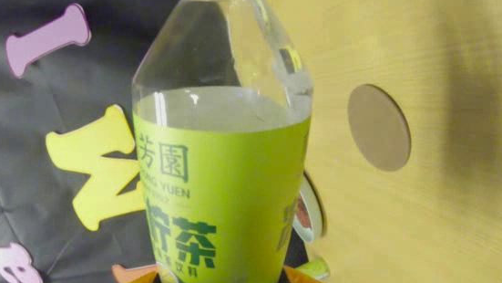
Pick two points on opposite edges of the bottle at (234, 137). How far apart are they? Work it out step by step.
Real size ≈ 5.3 cm
Edge pixels: (136, 137), (308, 137)
Size in pixels = 308 − 136 = 172 px
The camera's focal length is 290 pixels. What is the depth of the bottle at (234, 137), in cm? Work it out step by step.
Depth = focal length × real size / size in pixels = 290 × 5.3 / 172 = 8.9 cm
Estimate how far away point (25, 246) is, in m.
0.83
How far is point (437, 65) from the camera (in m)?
0.18
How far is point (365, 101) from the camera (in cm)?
31.7
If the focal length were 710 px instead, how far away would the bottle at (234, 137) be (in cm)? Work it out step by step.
Depth = focal length × real size / size in pixels = 710 × 5.3 / 172 = 21.9 cm
